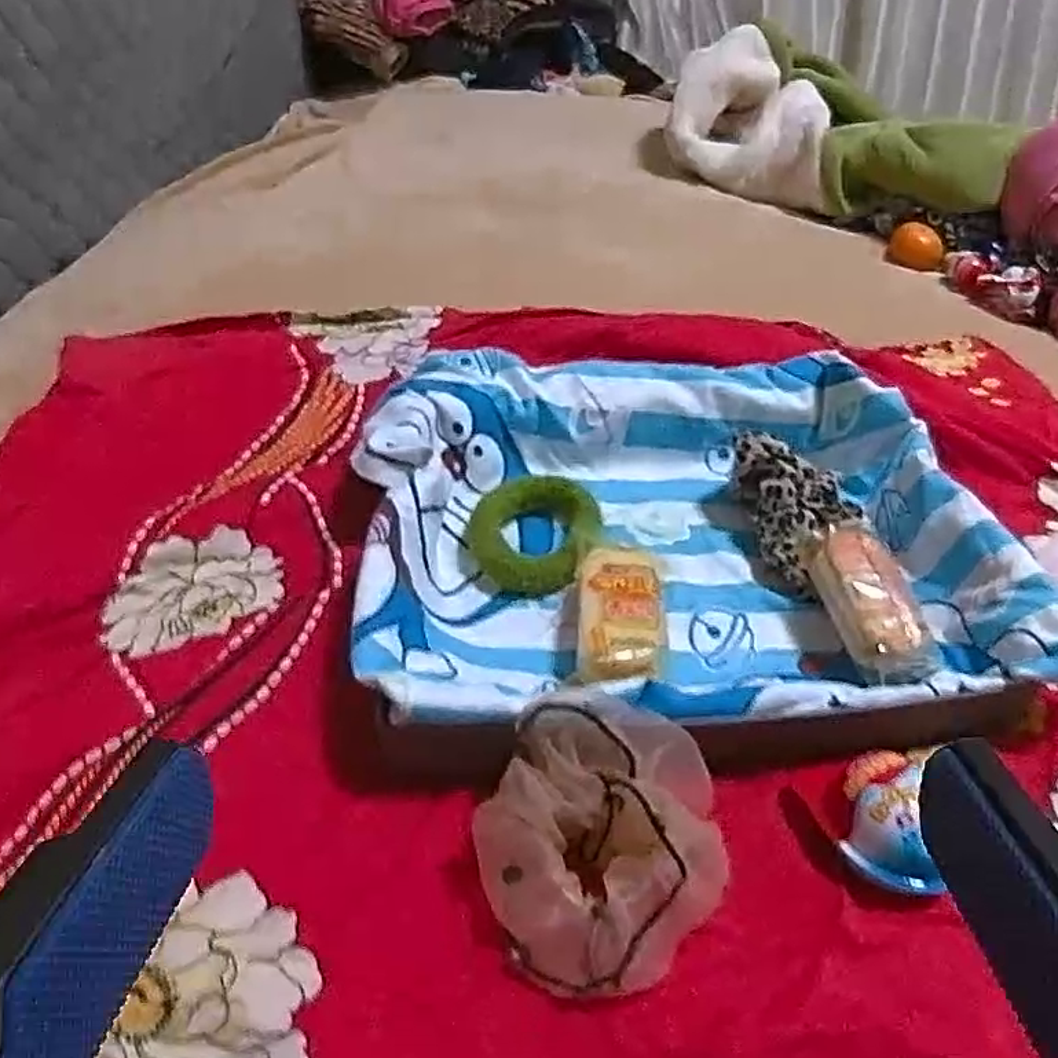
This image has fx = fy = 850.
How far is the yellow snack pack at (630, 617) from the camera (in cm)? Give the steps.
True span ≈ 4.2 cm
Endpoints: (571, 615), (666, 619)
Span in pixels = √((666 - 571)² + (619 - 615)²) = 95 px
Depth = focal length · true span / span in pixels = 850 · 4.2 / 95 = 37.6 cm
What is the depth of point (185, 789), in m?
0.10
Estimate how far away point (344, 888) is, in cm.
28.2
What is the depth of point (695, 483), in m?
0.51
